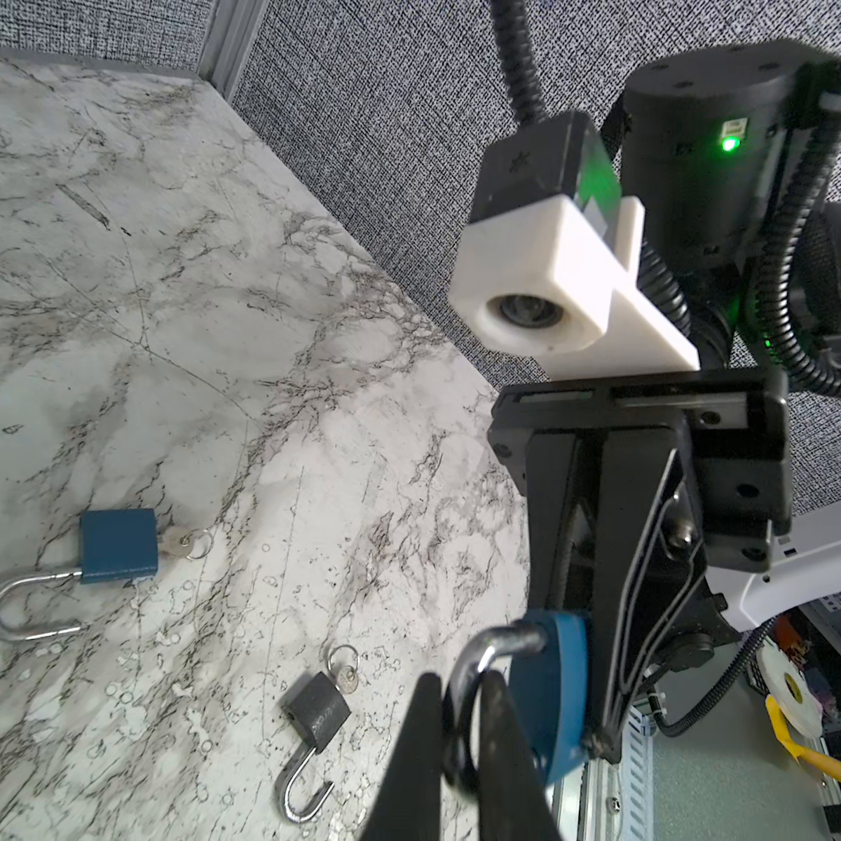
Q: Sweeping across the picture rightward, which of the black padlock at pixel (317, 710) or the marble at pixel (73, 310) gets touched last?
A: the black padlock
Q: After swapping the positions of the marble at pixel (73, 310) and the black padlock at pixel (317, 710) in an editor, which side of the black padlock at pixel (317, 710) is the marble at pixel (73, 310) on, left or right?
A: right
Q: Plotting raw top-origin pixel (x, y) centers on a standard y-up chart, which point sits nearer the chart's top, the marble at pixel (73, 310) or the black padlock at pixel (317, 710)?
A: the black padlock
